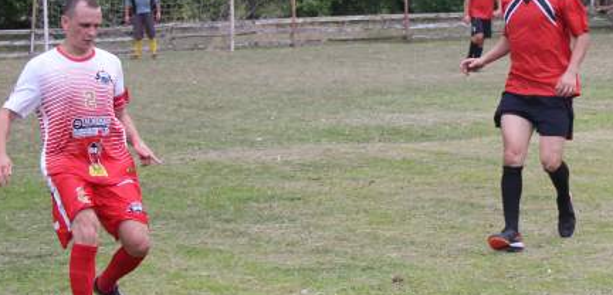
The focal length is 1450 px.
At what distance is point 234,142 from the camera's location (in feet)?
52.8

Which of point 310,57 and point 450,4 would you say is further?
point 450,4

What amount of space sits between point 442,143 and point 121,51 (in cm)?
2068

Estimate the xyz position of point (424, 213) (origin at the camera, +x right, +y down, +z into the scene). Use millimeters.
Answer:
(907, 505, 11063)

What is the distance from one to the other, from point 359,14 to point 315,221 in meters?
29.5

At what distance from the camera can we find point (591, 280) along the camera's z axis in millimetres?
8500

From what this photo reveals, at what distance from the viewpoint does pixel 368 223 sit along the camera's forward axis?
1068 cm

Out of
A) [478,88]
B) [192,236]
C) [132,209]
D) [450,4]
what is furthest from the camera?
[450,4]

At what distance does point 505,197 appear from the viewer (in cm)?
960

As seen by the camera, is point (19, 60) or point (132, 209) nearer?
point (132, 209)

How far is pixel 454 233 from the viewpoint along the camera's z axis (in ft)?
33.5

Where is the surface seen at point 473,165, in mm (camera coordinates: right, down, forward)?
(1568, 166, 13577)

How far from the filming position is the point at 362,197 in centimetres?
1185

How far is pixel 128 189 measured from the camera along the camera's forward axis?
7413mm

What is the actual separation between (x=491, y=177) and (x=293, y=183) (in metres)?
1.75

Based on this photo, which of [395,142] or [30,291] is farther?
[395,142]

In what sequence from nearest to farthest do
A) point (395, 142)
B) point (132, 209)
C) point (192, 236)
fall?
point (132, 209)
point (192, 236)
point (395, 142)

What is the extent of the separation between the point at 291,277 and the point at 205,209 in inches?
113

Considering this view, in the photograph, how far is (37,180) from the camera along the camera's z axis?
44.1ft

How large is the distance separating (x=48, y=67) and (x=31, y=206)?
478 cm

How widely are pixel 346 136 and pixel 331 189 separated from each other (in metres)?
3.94

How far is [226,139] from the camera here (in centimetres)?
1638

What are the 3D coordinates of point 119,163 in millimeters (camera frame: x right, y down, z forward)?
(-957, 84, 7507)
